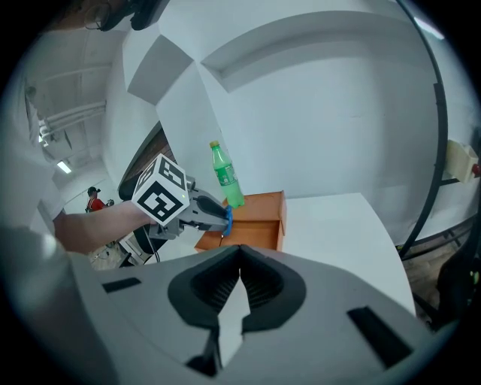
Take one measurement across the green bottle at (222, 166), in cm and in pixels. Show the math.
Physical span ≈ 23.4 cm
Edges: (214, 141), (237, 207)
Span in the image = √((237 − 214)² + (207 − 141)²) = 70 px
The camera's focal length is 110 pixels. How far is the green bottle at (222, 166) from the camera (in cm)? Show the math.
Depth = focal length × physical span / span in the image = 110 × 23.4 / 70 = 36.8 cm
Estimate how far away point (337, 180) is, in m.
0.492
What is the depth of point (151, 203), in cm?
13.2
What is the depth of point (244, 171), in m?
0.583
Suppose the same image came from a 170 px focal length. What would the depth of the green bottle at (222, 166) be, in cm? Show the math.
Depth = focal length × physical span / span in the image = 170 × 23.4 / 70 = 56.8 cm
